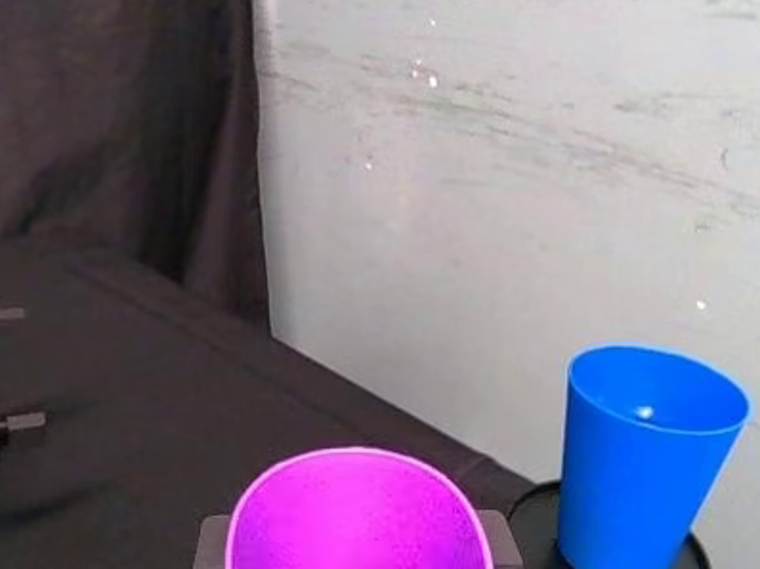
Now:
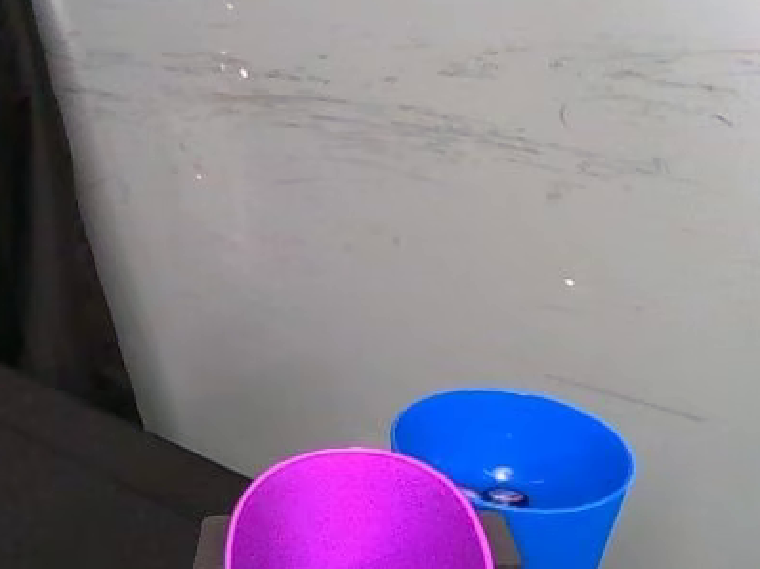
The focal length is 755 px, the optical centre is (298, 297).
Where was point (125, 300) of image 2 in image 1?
[273, 266]
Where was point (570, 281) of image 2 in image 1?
[701, 305]
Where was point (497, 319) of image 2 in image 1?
[626, 330]
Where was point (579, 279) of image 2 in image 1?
[710, 304]
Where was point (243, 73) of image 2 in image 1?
[432, 82]
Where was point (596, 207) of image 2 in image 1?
[739, 242]
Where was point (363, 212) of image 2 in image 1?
[519, 218]
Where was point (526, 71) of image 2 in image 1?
[697, 116]
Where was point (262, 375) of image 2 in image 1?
[390, 351]
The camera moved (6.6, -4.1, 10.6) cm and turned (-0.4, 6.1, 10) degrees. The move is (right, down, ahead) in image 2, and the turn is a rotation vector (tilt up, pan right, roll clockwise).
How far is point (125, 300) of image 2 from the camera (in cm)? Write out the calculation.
In image 1: (273, 266)
Lens distortion: small
Corrected for the turn = (273, 266) rotated by (0.4, -6.1, -10) degrees = (187, 272)
Disparity in x = 187 - 125 = 62 px
Pixels from centre = 187 - 298 = -111 px
Depth = (focal length * move right - pixels from centre * move ahead) / disparity = (755 * 6.6 - (-111) * 10.6) / 62 = (4983 - (-1176.6)) / 62 = 6159.6 / 62 = 99.3 cm
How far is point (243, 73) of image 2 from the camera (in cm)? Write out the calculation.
In image 1: (432, 82)
Lens distortion: small
Corrected for the turn = (432, 82) rotated by (0.4, -6.1, -10) degrees = (312, 66)
Disparity in x = 312 - 243 = 69 px
Pixels from centre = 312 - 298 = 14 px
Depth = (focal length * move right - pixels from centre * move ahead) / disparity = (755 * 6.6 - 14 * 10.6) / 69 = (4983 - 148.4) / 69 = 4834.6 / 69 = 70.1 cm
